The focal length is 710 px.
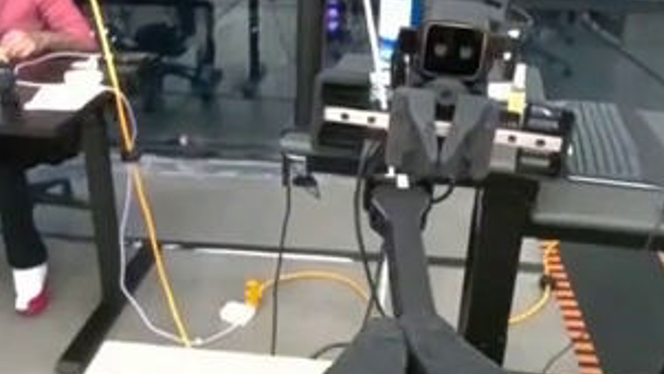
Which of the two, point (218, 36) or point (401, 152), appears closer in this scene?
point (401, 152)

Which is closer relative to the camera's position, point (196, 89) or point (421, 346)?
point (421, 346)

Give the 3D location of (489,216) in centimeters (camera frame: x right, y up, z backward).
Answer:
(25.8, -5.0, -116.4)

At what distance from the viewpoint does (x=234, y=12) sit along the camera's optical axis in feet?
11.25

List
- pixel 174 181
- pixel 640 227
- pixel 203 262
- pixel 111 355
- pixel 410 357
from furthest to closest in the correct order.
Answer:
1. pixel 174 181
2. pixel 203 262
3. pixel 640 227
4. pixel 111 355
5. pixel 410 357

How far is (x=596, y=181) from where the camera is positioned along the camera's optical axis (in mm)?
1199

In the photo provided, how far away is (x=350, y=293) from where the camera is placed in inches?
96.65

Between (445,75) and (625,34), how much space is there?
3137 millimetres

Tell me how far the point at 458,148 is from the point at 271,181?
2.83m

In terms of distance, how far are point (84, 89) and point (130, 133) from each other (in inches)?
9.33

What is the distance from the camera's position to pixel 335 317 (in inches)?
91.01

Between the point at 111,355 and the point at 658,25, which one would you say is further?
the point at 658,25

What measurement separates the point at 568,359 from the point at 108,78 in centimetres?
159.8

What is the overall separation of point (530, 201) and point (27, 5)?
6.176 feet

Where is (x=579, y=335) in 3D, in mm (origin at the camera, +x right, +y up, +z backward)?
(760, -457, -2154)

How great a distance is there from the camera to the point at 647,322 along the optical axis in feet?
7.30

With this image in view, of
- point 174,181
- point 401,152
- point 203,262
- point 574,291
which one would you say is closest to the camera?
point 401,152

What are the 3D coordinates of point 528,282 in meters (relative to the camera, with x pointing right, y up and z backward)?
(0.683, -0.334, -2.450)

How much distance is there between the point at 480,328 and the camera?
1254mm

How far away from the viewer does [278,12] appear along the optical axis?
3.41m

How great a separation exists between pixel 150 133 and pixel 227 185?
58.7 cm

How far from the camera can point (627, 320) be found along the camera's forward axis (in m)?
2.23

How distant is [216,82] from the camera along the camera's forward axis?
3.56 meters
